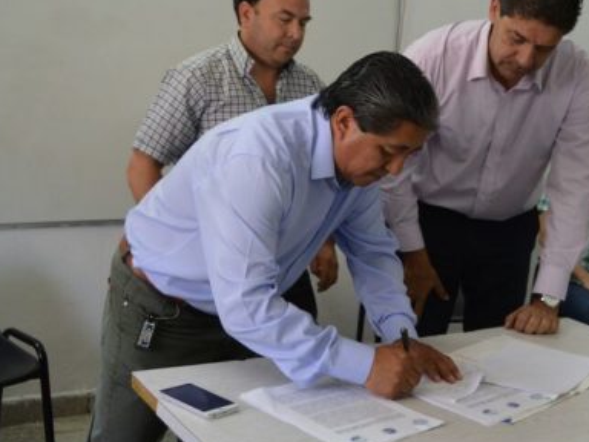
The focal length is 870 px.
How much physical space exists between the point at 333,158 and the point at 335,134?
0.05 metres

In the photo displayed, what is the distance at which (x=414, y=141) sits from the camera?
4.73 feet

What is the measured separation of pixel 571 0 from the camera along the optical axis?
69.9 inches

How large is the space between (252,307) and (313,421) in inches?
8.3

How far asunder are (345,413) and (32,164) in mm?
2097

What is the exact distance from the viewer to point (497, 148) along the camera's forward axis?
7.02ft

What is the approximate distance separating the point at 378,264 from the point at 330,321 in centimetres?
205

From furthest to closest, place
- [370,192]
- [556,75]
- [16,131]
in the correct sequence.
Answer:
1. [16,131]
2. [556,75]
3. [370,192]

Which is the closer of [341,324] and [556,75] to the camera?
[556,75]

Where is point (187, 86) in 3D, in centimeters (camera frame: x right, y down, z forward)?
(-30, -38, 250)

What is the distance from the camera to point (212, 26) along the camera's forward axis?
11.2 ft

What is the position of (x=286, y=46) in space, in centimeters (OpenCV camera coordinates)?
(-2, -51, 252)

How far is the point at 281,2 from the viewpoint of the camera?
2.48 metres

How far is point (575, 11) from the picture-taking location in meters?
1.80

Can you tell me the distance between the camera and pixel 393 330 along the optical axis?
1.76 meters

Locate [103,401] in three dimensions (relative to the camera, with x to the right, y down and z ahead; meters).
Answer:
(-0.38, 0.37, 1.86)

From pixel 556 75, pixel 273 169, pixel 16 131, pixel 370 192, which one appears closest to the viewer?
pixel 273 169

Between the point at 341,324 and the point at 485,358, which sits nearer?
the point at 485,358

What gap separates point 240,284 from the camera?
1444 millimetres

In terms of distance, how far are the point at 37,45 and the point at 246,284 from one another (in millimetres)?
2051

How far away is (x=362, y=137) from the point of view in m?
1.45

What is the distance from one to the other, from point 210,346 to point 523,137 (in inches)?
36.6

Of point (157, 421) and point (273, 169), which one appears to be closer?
point (273, 169)
